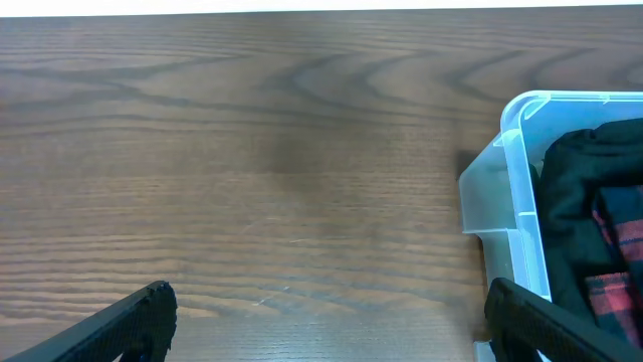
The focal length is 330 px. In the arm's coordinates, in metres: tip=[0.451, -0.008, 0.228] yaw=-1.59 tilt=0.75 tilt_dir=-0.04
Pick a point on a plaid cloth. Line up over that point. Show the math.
Plaid cloth: at (615, 288)
Going straight down, the gripper lands at: (314, 285)
Gap right in the image ~ 0.202 m
Gap up in the image ~ 0.002 m
Image right, in the arm's axes = (cos(yaw), sin(yaw)) = (cos(-1.59), sin(-1.59)) = (-0.019, -1.000)
Image up, in the arm's axes = (-sin(yaw), cos(yaw)) = (1.000, -0.019)
Move = gap right * image right + gap up * image up = 0.202 * (-0.019, -1.000) + 0.002 * (1.000, -0.019) = (-0.002, -0.202) m
Target = tip + move = (0.451, -0.008) + (-0.002, -0.202) = (0.449, -0.210) m
Length of the move = sqrt((-0.002)**2 + (-0.202)**2) = 0.202 m
Lined up to begin with (within 0.02 m)? 0.202 >= 0.02, so no
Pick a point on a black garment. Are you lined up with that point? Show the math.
Black garment: at (595, 156)
Going straight down, the gripper lands at: (314, 285)
Gap right in the image ~ 0.220 m
Gap up in the image ~ 0.101 m
Image right, in the arm's axes = (cos(yaw), sin(yaw)) = (cos(-1.59), sin(-1.59)) = (-0.019, -1.000)
Image up, in the arm's axes = (-sin(yaw), cos(yaw)) = (1.000, -0.019)
Move = gap right * image right + gap up * image up = 0.220 * (-0.019, -1.000) + 0.101 * (1.000, -0.019) = (0.097, -0.222) m
Target = tip + move = (0.451, -0.008) + (0.097, -0.222) = (0.548, -0.230) m
Length of the move = sqrt(0.097**2 + (-0.222)**2) = 0.242 m
Lined up (within 0.02 m)? 0.242 >= 0.02, so no
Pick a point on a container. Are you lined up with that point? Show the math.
Container: at (546, 114)
Going straight down, the gripper lands at: (314, 285)
Gap right in the image ~ 0.166 m
Gap up in the image ~ 0.123 m
Image right, in the arm's axes = (cos(yaw), sin(yaw)) = (cos(-1.59), sin(-1.59)) = (-0.019, -1.000)
Image up, in the arm's axes = (-sin(yaw), cos(yaw)) = (1.000, -0.019)
Move = gap right * image right + gap up * image up = 0.166 * (-0.019, -1.000) + 0.123 * (1.000, -0.019) = (0.120, -0.168) m
Target = tip + move = (0.451, -0.008) + (0.120, -0.168) = (0.571, -0.176) m
Length of the move = sqrt(0.120**2 + (-0.168)**2) = 0.206 m
Lined up (within 0.02 m)? 0.206 >= 0.02, so no
